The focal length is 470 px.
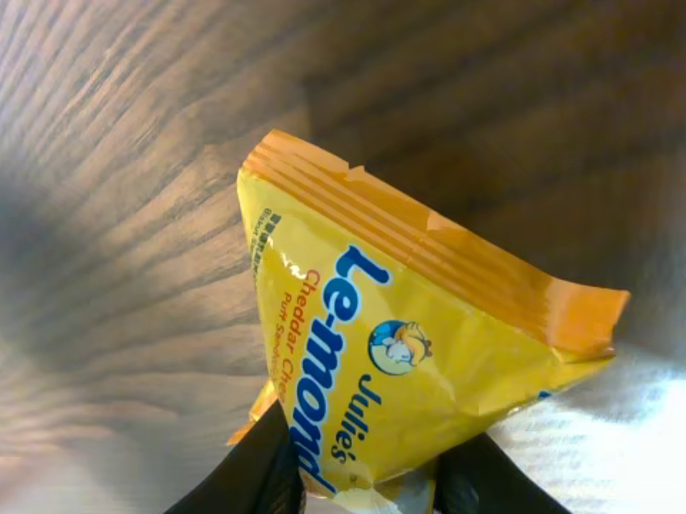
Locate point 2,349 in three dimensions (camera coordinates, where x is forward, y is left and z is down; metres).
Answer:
(0.254, 0.183, 0.049)

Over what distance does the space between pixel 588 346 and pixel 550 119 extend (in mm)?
39

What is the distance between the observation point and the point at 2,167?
180 millimetres

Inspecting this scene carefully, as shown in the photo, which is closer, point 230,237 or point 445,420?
point 445,420

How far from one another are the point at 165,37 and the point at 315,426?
0.321ft

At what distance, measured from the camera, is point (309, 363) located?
2.81 inches

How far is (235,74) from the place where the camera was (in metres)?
0.11

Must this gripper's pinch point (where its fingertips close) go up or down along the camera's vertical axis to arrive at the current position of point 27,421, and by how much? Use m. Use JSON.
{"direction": "down", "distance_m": 0.062}

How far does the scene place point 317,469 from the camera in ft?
0.25

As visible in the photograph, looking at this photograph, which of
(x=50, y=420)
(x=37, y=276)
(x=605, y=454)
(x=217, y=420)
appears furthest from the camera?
(x=50, y=420)

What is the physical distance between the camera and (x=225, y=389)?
15.7cm

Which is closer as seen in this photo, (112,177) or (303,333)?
(303,333)

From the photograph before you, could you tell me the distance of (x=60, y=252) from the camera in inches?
7.08

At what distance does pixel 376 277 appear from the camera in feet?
0.22

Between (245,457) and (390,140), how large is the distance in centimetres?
6.3

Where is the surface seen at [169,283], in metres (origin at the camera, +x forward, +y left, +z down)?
(0.151, 0.056, 0.009)

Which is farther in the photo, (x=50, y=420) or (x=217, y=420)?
(x=50, y=420)

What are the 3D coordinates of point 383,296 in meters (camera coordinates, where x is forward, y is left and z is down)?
(0.065, -0.006, 0.006)

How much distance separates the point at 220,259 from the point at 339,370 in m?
0.07

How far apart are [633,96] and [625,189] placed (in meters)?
0.01

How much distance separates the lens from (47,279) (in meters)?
0.19

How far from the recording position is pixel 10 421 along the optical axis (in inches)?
11.52

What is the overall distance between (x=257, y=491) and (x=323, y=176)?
0.153 ft

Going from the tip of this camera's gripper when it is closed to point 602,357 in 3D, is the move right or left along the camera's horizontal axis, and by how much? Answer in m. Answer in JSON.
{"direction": "right", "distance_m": 0.030}

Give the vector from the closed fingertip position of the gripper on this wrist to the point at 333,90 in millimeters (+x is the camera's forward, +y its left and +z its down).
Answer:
(0, 5, -69)

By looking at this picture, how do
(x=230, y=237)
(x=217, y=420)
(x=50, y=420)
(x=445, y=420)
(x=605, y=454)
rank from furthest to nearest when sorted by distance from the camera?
1. (x=50, y=420)
2. (x=217, y=420)
3. (x=230, y=237)
4. (x=605, y=454)
5. (x=445, y=420)

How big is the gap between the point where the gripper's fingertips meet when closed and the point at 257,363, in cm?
5.6
